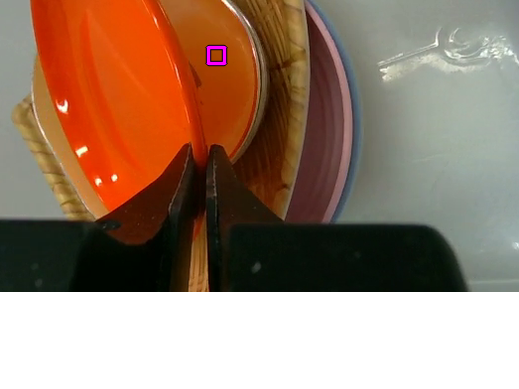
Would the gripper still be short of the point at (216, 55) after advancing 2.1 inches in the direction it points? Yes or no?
no
